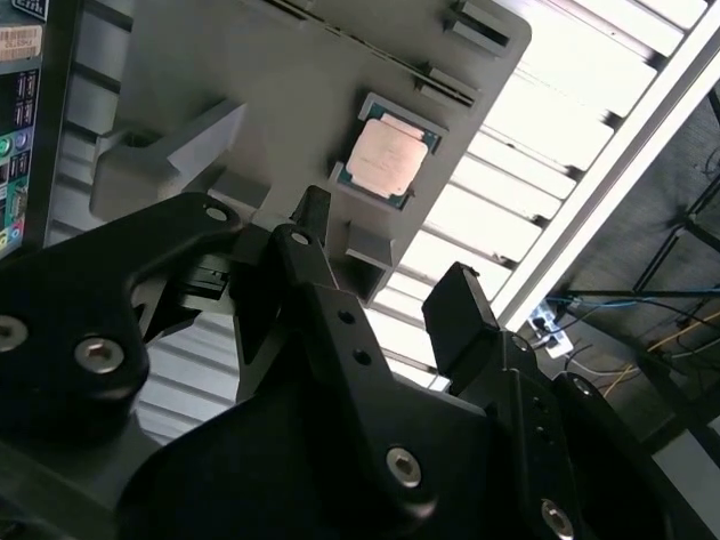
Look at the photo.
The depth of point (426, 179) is 0.307 m.
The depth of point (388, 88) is 0.279 m.
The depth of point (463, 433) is 0.083 m.
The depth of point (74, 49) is 0.269 m.
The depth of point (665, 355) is 1.426 m.
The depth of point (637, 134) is 0.297 m.
